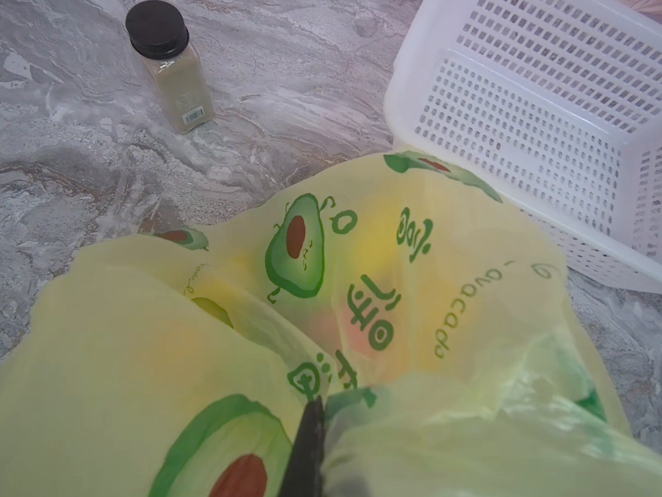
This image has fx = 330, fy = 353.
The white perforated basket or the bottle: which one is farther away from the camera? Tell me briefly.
Farther: the white perforated basket
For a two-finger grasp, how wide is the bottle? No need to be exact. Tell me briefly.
Roughly 40 mm.
